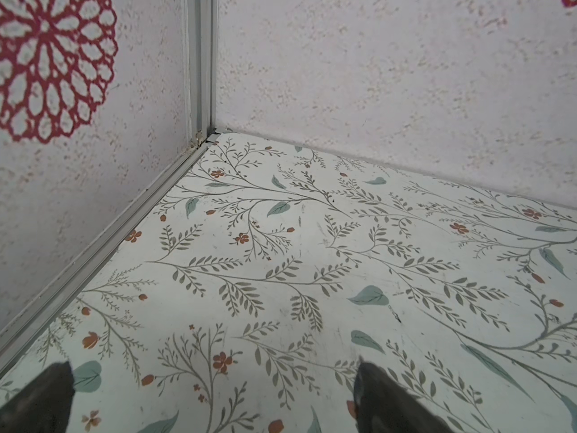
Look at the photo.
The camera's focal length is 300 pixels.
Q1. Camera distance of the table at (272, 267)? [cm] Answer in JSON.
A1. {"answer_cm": 27.1}

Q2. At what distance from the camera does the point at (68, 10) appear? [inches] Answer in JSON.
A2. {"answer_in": 8.2}

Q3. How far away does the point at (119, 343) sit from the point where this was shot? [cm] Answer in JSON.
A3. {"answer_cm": 19.4}

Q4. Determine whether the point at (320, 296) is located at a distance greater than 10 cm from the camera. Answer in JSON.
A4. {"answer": true}

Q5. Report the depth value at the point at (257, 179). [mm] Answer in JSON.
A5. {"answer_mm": 365}

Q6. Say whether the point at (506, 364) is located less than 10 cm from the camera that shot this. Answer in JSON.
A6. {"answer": false}

